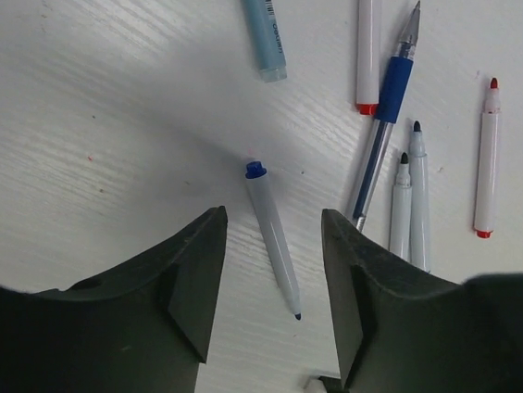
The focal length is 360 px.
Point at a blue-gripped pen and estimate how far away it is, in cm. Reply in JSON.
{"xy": [389, 106], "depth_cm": 16.5}
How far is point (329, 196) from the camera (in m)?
0.178
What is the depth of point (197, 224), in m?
0.121
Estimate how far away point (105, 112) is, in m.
0.142
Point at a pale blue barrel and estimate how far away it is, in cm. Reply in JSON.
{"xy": [260, 13], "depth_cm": 13.8}
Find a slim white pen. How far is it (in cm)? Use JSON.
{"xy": [272, 235], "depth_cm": 17.5}
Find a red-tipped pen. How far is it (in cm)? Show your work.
Position in the image: (487, 166)
Edges: (483, 237), (494, 77)
Size in the image = sqrt((494 - 483)^2 + (237 - 77)^2) = 160 px
True size: about 8.7 cm
Depth = focal length * true size / size in the image = 360 * 8.7 / 160 = 19.6 cm
